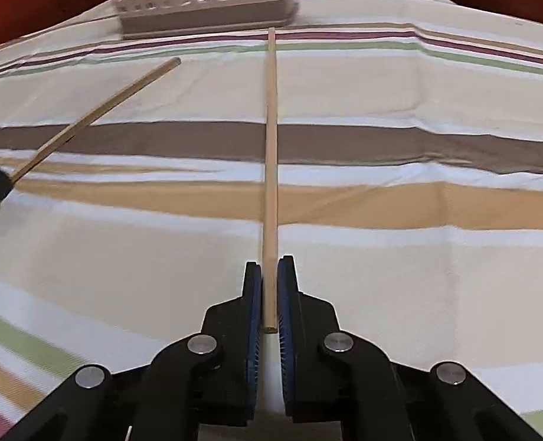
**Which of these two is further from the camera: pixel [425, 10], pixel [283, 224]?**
Pixel [425, 10]

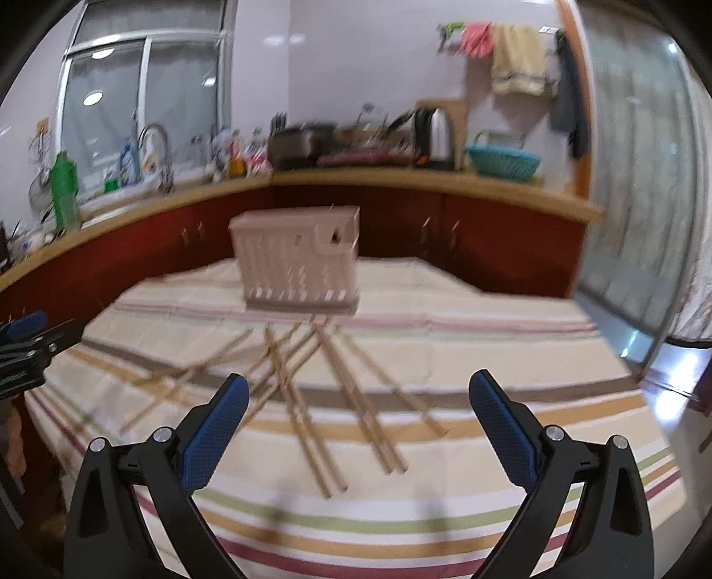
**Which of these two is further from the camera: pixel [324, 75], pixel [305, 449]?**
Pixel [324, 75]

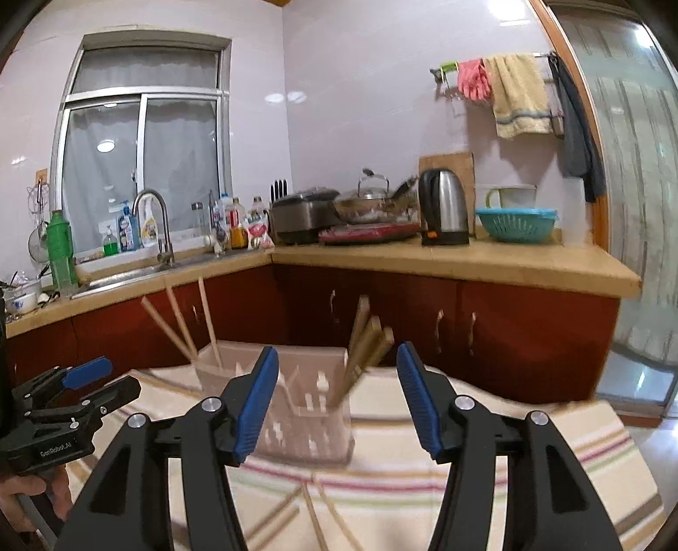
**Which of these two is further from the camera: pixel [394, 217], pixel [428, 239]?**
Pixel [394, 217]

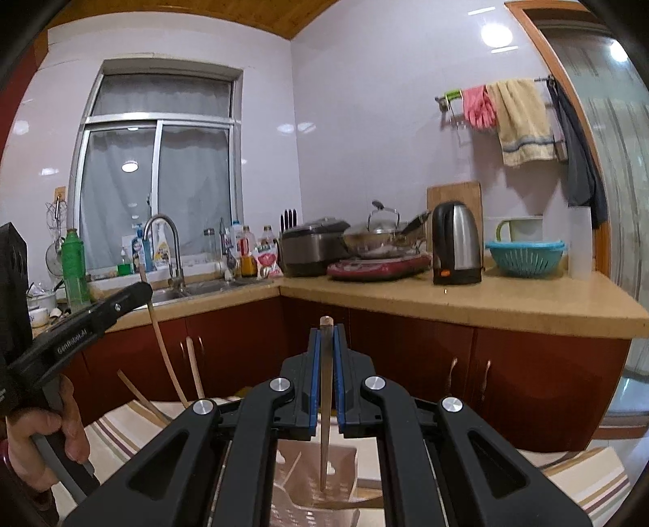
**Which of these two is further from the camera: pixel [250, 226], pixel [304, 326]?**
Pixel [250, 226]

